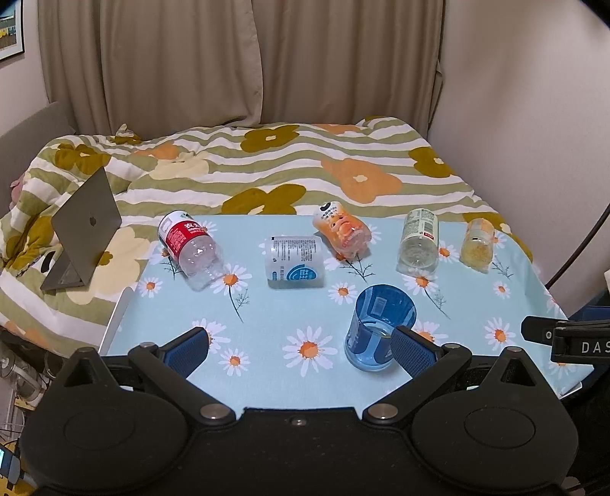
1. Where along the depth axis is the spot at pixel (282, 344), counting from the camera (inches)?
13.1
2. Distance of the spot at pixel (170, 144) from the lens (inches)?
42.4
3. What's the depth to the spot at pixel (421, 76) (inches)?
46.4
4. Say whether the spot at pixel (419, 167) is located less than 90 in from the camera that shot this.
yes
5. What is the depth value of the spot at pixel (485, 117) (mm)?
895
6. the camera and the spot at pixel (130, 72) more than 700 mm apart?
yes
